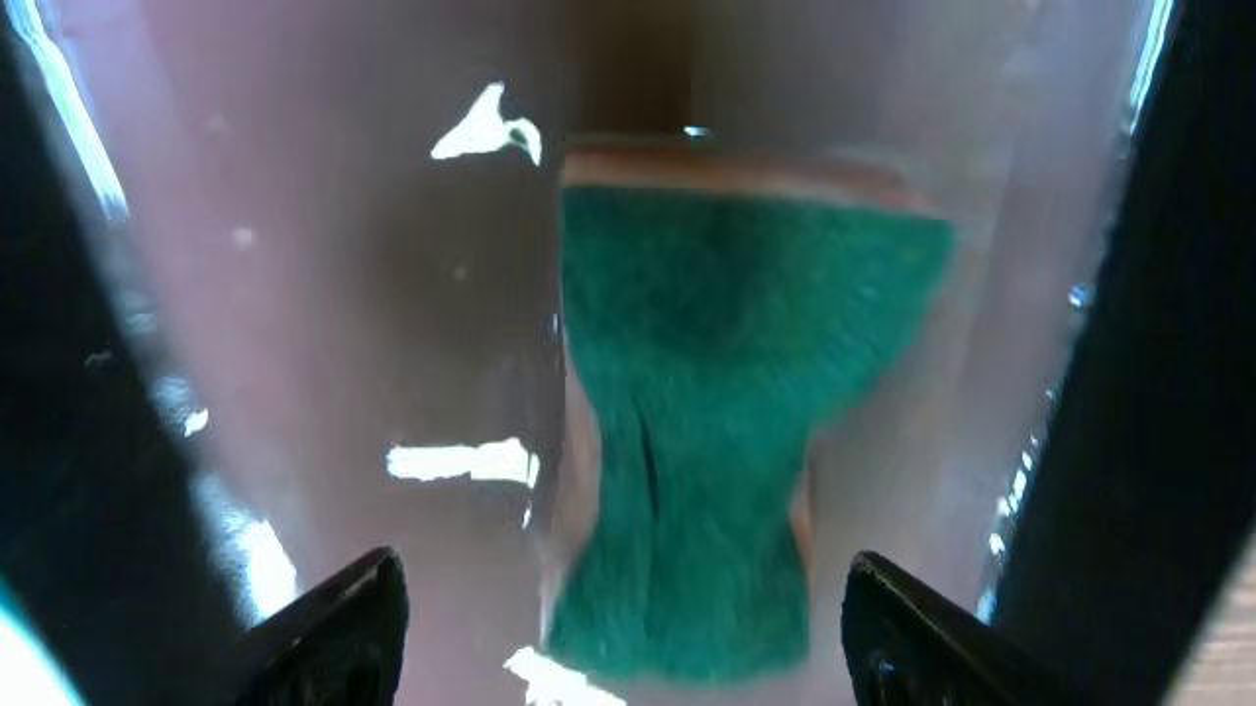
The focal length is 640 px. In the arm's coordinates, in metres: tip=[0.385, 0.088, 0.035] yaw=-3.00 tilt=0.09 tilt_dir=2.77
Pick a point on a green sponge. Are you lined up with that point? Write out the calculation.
Green sponge: pixel (727, 395)
Spot straight below the gripper: (616, 531)
Gap right in the picture ≈ 0.016 m
Gap up in the picture ≈ 0.026 m
Picture right, in the arm's axes = (cos(yaw), sin(yaw)) = (cos(-3.00), sin(-3.00)) = (-0.990, -0.141)
Picture up, in the arm's axes = (-sin(yaw), cos(yaw)) = (0.141, -0.990)
Move = gap right × picture right + gap up × picture up = 0.016 × (-0.990, -0.141) + 0.026 × (0.141, -0.990) = (-0.012, -0.028) m
Target = tip + move = (0.385, 0.088) + (-0.012, -0.028) = (0.373, 0.060) m
Distance to move = √((-0.012)² + (-0.028)²) = 0.030 m
Lined up (within 0.02 m)? 0.030 ≥ 0.02, so no
